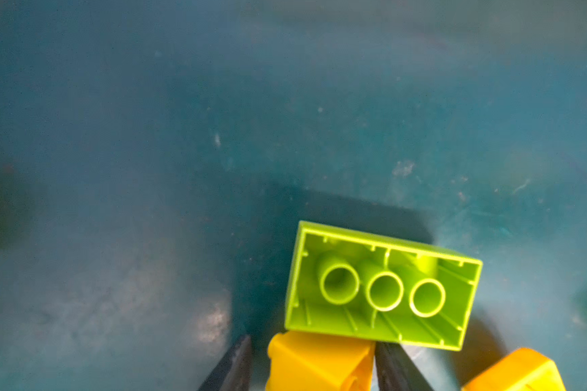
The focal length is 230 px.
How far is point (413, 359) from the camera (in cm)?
10.5
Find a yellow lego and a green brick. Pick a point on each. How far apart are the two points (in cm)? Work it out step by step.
Yellow lego: at (319, 364), depth ≈ 7.6 cm
Green brick: at (373, 286), depth ≈ 8.3 cm
Gap across the image ≈ 3.0 cm
Depth gap = 8.3 − 7.6 = 0.7 cm
Total distance = √(gap across the image² + depth gap²) = √(3.0² + 0.7²) = 3.1 cm
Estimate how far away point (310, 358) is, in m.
0.08
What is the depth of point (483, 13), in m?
0.09
